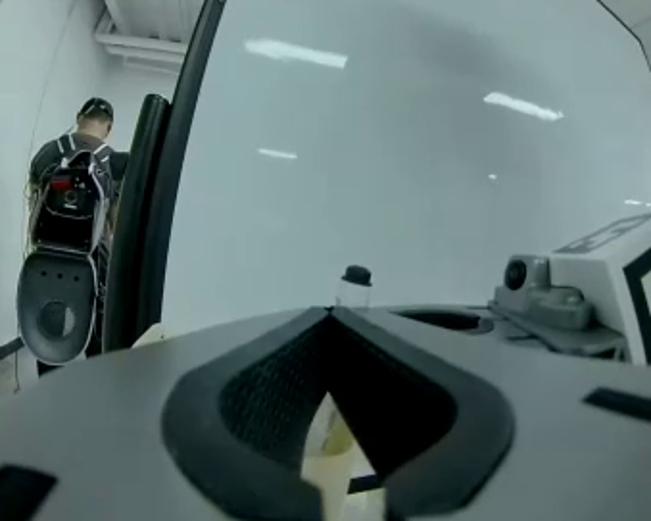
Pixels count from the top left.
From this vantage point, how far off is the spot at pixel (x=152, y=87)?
around 71.5 inches
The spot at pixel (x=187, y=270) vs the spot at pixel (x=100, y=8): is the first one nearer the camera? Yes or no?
yes
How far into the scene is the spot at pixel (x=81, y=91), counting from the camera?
around 59.3 inches
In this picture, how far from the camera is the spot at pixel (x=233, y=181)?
around 6.7 inches
